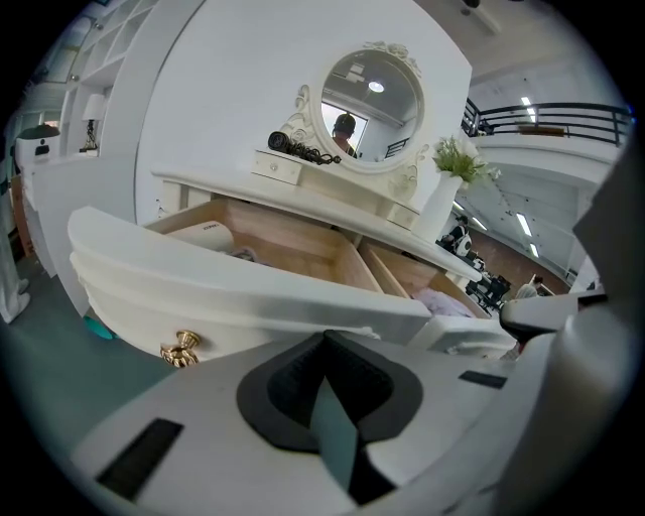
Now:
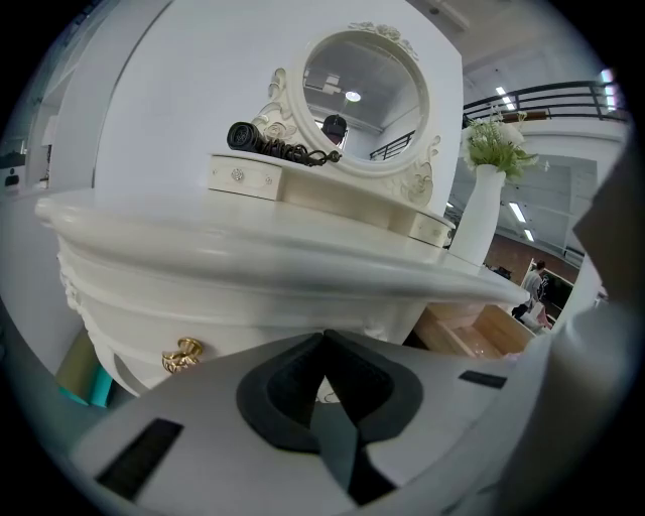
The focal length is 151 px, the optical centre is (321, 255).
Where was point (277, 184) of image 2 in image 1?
[298, 175]
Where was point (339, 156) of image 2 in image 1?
[339, 159]
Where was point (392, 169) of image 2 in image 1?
[383, 169]
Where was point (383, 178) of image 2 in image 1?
[375, 176]
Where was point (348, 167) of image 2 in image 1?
[349, 166]
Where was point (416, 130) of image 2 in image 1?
[410, 138]
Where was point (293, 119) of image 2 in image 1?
[312, 127]
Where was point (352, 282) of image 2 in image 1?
[321, 213]
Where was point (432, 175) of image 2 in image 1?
[418, 176]
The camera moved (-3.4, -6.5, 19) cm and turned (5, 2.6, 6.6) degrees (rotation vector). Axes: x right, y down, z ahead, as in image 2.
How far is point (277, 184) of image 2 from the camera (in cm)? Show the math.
In image 1: (298, 175)
Lens distortion: too large to triangulate
Estimated depth ≈ 30.8 cm
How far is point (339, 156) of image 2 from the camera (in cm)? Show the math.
In image 1: (339, 159)
Lens distortion: too large to triangulate
Estimated depth ≈ 31.3 cm
